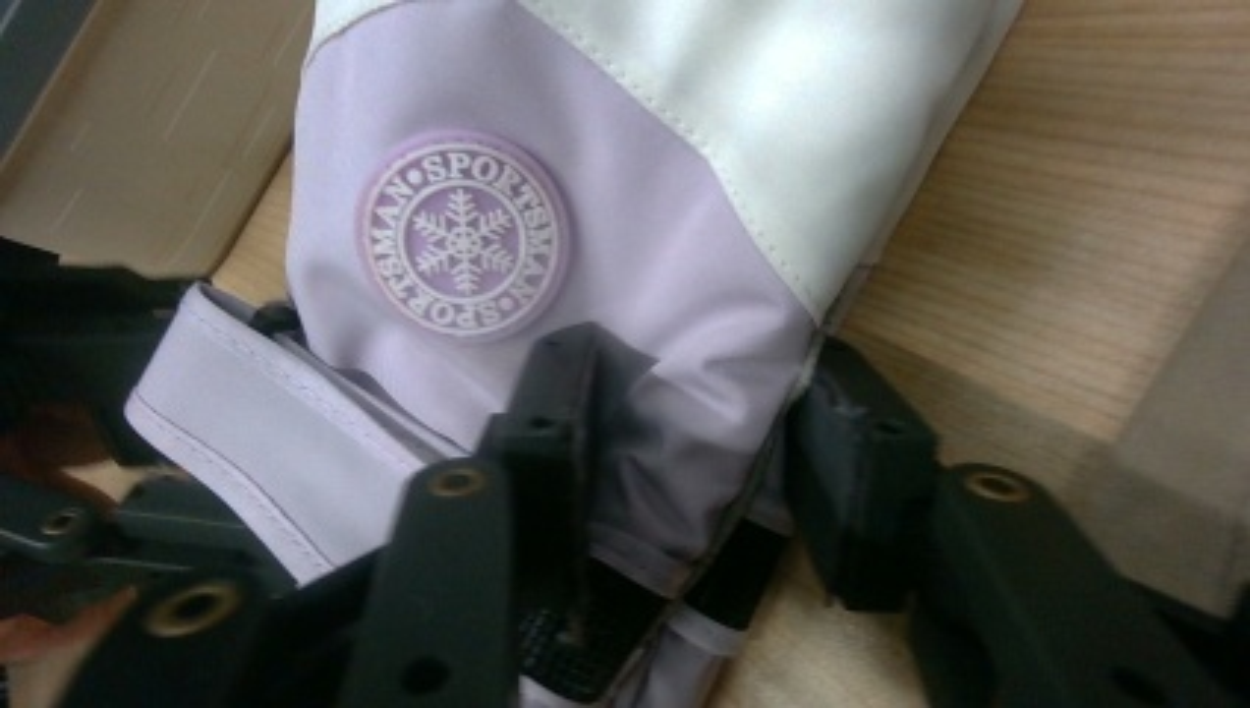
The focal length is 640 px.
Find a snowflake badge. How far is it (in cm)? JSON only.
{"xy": [461, 240], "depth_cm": 9.9}
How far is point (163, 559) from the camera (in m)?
0.10
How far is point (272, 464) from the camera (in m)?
0.10
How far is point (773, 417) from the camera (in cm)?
9.0
